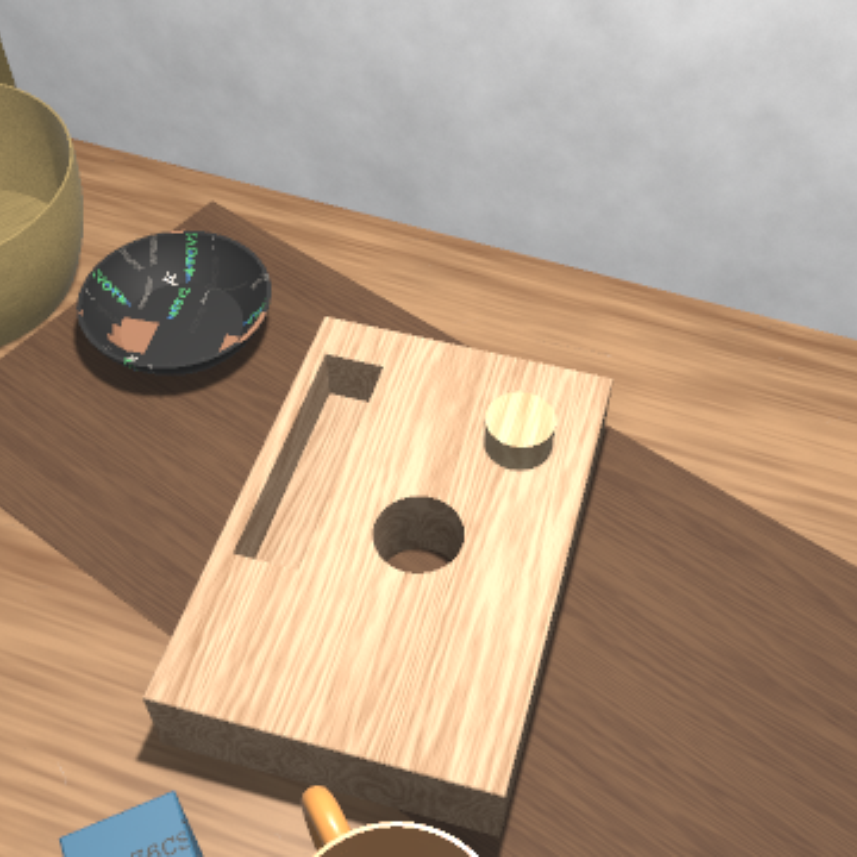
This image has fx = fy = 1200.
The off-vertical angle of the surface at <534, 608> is 90°.
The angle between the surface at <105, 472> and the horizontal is 0°.
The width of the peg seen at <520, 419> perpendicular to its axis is 0.03 m.
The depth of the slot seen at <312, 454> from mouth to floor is 0.03 m.
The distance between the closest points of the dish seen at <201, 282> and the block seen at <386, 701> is 0.03 m.
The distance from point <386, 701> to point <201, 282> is 0.28 m.
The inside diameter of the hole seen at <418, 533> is 0.04 m.
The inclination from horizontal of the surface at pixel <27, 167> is 74°.
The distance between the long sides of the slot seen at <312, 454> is 0.03 m.
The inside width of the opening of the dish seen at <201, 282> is 0.09 m.
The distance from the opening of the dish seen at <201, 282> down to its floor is 0.02 m.
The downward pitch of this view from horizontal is 52°.
